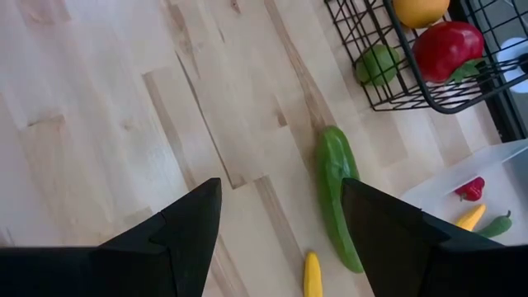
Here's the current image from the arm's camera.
[request] In a right-to-left scan of the image, is the red fruit at x=448, y=46 met after or before the midpoint?
[reply] before
[request] To wedge a folded napkin into the gap between the red fruit at x=448, y=46 and the green cucumber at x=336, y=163, which side of the red fruit at x=448, y=46 should it go against, from the camera's view: left or right?
[reply] left
[request] Pushing the small yellow pepper at x=470, y=219 over toward the green cucumber: left or right, camera view?
[reply] left
[request] Using top-left origin pixel coordinates, which of the red fruit at x=448, y=46 or the green cucumber has the minimum vertical coordinate?
[reply] the red fruit
